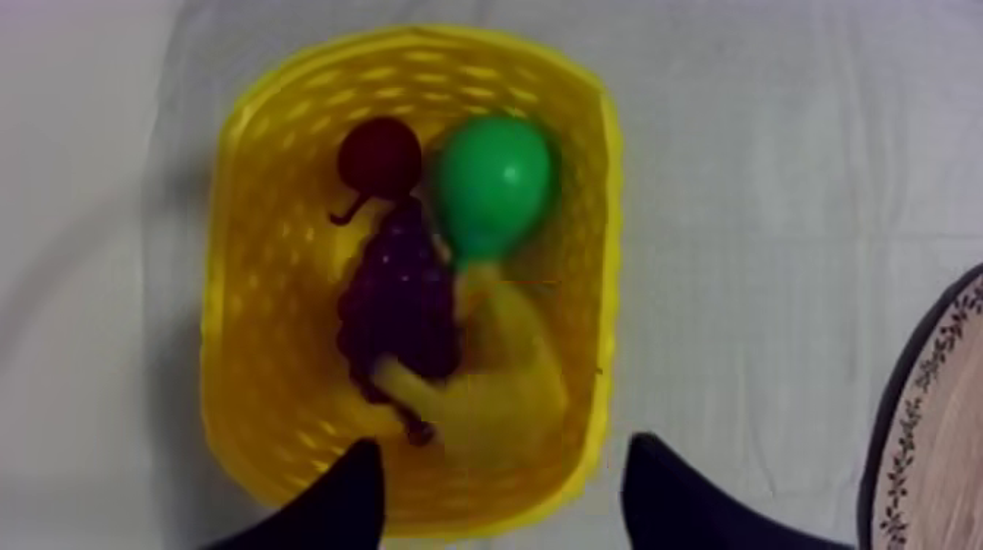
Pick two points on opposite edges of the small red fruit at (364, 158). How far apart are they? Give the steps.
True size ≈ 4.3 cm
Edges: (352, 130), (383, 200)
Apparent size = √((383 - 352)² + (200 - 130)²) = 77 px
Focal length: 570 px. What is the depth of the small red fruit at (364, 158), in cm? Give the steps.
Distance from the camera = focal length · true size / apparent size = 570 · 4.3 / 77 = 31.8 cm
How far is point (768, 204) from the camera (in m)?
0.330
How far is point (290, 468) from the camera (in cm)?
25.2
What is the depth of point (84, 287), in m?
0.301
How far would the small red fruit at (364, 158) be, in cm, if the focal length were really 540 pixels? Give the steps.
Distance from the camera = focal length · true size / apparent size = 540 · 4.3 / 77 = 30.2 cm
